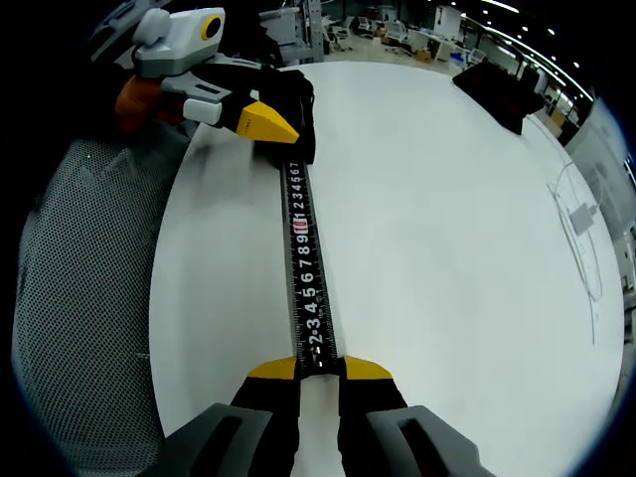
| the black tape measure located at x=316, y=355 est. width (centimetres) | 2.2 |
